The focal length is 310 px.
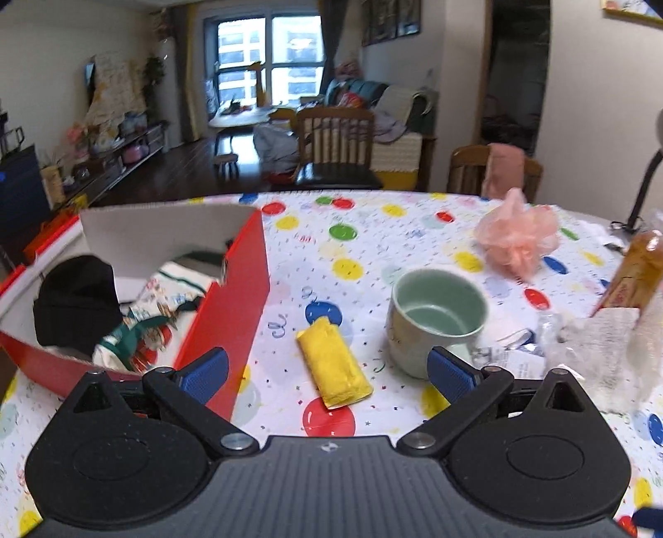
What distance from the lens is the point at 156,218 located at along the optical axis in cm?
32.1

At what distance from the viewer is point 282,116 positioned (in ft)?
12.930

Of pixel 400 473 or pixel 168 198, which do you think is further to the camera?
pixel 168 198

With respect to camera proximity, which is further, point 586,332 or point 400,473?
point 586,332

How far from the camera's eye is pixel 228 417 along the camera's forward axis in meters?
0.227

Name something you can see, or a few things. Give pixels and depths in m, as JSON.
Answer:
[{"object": "black beanie", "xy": [77, 304], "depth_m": 0.254}, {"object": "red box", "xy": [232, 290], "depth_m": 0.243}, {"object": "patterned cloth", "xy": [156, 315], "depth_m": 0.238}, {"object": "yellow sponge", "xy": [334, 364], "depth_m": 0.260}, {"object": "pale green mug", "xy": [435, 315], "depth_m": 0.292}]

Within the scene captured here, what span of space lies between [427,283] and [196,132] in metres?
4.854

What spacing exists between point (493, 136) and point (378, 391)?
360.1 cm

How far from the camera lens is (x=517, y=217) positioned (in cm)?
36.7

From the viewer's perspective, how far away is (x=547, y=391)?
0.070m

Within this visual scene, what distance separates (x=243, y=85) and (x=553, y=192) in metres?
4.665

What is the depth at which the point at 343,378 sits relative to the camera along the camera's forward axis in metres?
0.248

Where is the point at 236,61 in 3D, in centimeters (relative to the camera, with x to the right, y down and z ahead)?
(-142.7, -336.5, 384.0)

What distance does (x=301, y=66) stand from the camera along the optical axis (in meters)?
3.948

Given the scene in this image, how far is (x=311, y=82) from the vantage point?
4104 mm

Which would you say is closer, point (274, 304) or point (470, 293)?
point (470, 293)

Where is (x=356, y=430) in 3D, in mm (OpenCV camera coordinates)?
(23, 124, 229)

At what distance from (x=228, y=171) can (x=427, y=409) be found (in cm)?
313.8
